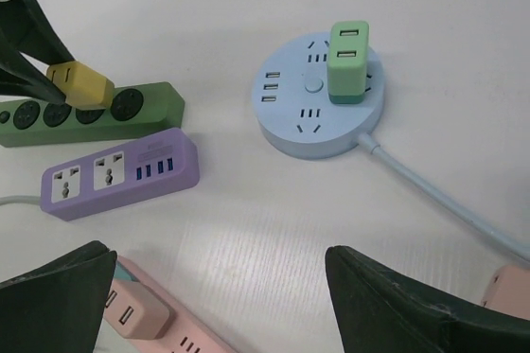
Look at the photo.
How far does the camera sit from the green power strip near (146, 109)?
Answer: About 35.7 centimetres
How wide do my fingers need to spread to hold the plug near (87, 89)?
Answer: About 3.7 centimetres
Planning a pinch grasp on the purple power strip near (152, 166): how wide is it?
Answer: About 5.5 centimetres
How far off is the purple power strip near (152, 166) from whoever took this picture?
Answer: About 33.1 centimetres
